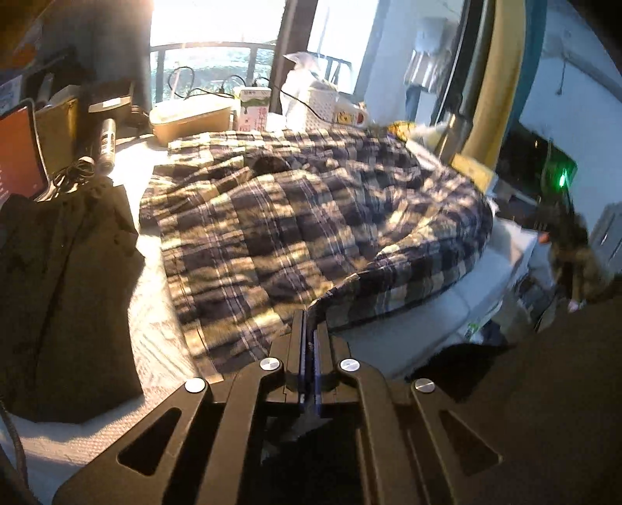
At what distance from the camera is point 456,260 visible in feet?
0.62

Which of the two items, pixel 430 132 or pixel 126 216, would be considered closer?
pixel 126 216

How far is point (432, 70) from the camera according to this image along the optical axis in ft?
4.07

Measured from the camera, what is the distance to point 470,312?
0.611ft

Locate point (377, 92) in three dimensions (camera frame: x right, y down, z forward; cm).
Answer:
(68.1, -163.7, 188.8)

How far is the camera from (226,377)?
0.379ft

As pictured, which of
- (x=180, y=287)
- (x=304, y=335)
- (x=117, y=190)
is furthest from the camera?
(x=117, y=190)

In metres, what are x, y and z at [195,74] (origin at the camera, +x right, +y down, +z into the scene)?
(-0.992, -1.603, 1.445)

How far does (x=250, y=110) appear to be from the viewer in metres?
0.40

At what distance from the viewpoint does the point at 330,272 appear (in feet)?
0.59

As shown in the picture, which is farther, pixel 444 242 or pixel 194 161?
pixel 194 161

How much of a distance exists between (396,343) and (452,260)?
0.09m

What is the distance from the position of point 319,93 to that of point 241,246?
1.526ft

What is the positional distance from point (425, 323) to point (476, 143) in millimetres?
981

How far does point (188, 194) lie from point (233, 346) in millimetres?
152

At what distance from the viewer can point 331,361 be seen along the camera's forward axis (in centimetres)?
8.1

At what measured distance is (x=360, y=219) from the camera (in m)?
0.22
